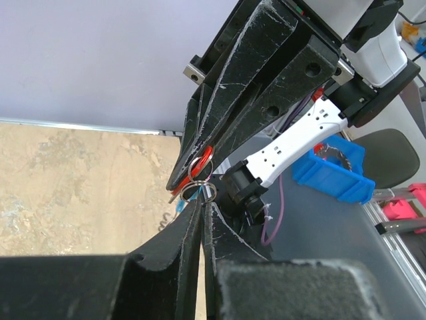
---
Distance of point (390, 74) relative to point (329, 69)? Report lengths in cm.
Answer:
32.7 centimeters
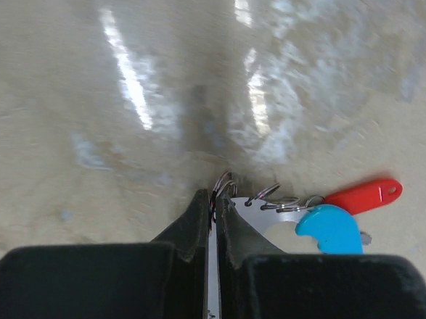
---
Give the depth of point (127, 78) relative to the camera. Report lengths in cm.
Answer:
13.3 centimeters
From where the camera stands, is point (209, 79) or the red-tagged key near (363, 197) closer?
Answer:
point (209, 79)
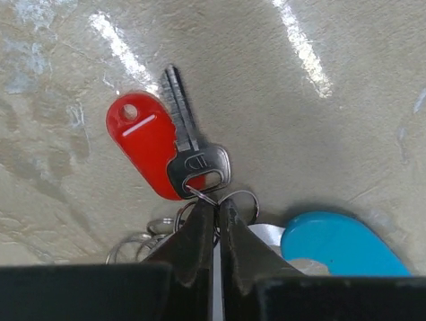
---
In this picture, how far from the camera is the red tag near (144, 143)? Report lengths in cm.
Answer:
13.4 centimeters
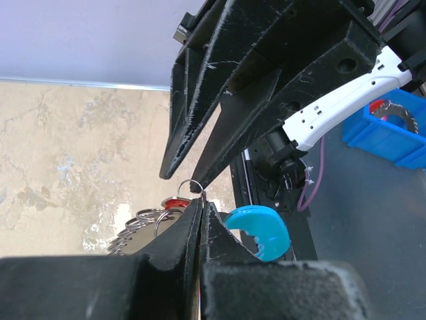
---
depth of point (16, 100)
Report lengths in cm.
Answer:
56.9 centimeters
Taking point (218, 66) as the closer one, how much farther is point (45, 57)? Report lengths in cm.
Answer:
48.7 centimeters
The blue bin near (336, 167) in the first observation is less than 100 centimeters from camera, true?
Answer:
yep
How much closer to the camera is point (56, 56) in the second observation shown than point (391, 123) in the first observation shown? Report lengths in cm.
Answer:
145.8 centimeters
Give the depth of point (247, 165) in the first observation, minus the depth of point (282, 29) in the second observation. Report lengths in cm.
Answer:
39.4 centimeters
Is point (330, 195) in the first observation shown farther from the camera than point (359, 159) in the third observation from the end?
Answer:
yep
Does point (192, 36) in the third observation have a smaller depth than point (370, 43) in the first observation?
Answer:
yep
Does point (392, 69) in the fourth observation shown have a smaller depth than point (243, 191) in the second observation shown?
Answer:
nope
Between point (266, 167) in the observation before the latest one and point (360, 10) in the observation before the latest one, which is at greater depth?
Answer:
point (266, 167) in the observation before the latest one
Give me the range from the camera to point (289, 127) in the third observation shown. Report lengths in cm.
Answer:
13.5 centimeters
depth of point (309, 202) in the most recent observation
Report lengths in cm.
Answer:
57.4 centimeters
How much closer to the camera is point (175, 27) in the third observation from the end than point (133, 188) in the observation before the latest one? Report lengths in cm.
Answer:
2.6 centimeters
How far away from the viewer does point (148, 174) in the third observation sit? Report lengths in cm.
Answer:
14.1 centimeters
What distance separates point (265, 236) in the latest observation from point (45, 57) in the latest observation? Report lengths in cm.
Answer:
67.7 centimeters
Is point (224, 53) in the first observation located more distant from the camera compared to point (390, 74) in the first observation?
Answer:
nope
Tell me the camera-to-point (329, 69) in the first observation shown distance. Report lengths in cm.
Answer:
13.8 centimeters
